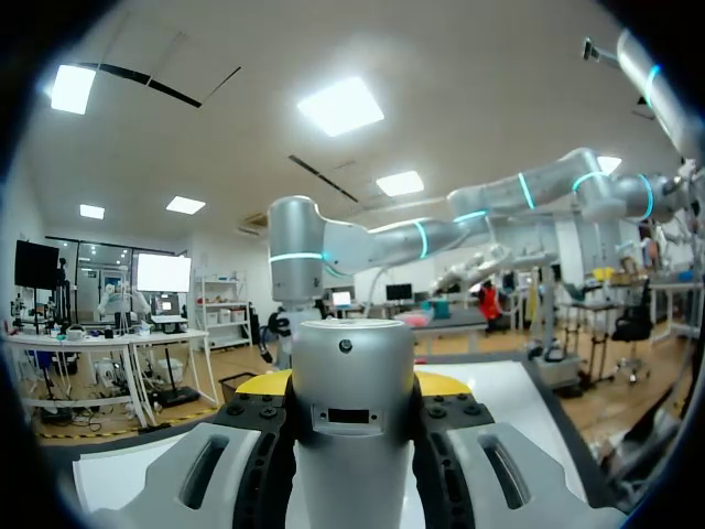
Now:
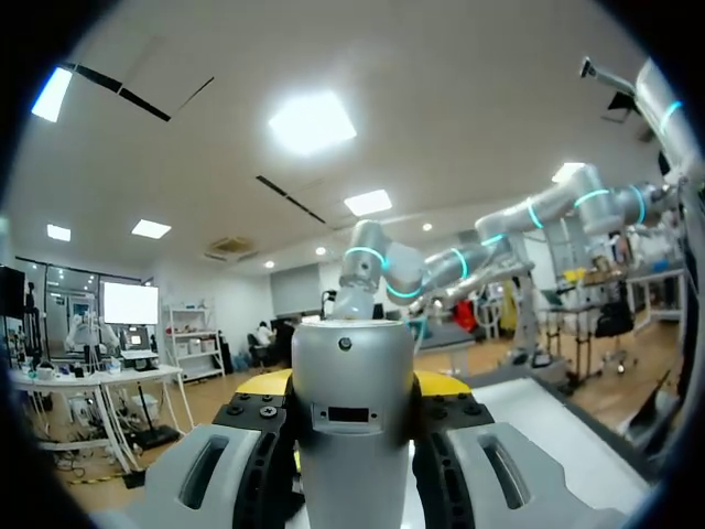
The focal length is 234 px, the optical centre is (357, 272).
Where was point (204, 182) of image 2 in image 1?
[237, 161]
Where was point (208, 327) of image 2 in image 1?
[239, 298]
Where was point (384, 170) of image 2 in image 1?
[414, 152]
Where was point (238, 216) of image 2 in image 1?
[271, 193]
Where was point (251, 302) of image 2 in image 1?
hidden
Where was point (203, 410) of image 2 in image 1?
[225, 375]
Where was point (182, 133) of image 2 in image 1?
[213, 118]
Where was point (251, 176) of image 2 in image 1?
[283, 156]
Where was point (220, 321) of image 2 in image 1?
[252, 292]
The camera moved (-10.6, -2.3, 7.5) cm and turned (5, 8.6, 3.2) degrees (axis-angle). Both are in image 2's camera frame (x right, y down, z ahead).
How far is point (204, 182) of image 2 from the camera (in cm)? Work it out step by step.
Same point in image 1: (237, 161)
Lens distortion: too large to triangulate
Depth by eye ≈ 208.7 cm
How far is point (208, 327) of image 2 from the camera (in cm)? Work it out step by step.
Same point in image 1: (239, 298)
Lens distortion: too large to triangulate
Depth by eye ≈ 433.8 cm
